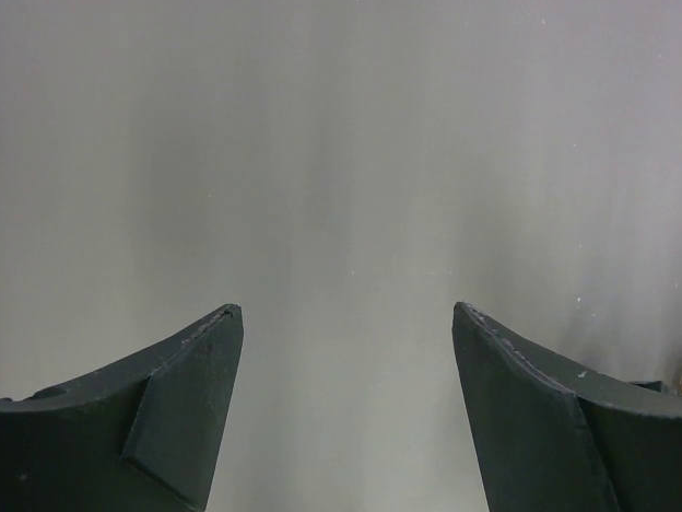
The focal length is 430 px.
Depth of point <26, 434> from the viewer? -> 2.0 in.
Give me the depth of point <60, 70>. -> 10.6 in.
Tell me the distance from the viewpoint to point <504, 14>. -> 12.7 in.
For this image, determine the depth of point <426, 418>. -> 13.4 in.
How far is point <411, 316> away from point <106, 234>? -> 8.8 in.
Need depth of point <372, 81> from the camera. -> 12.1 in.
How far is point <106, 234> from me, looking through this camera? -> 11.1 in.
